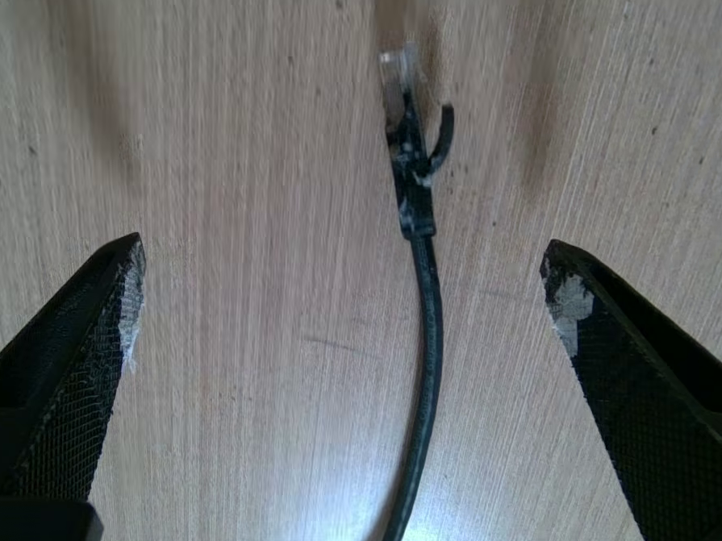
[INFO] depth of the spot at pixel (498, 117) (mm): 126
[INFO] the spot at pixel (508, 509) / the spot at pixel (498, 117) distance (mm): 122
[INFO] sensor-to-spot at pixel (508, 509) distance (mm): 174
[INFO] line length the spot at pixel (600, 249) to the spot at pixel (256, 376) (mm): 96
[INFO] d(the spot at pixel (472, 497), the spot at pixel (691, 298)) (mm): 85
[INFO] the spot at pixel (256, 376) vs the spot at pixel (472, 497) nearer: spot at pixel (256, 376)
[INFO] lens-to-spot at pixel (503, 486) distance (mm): 170
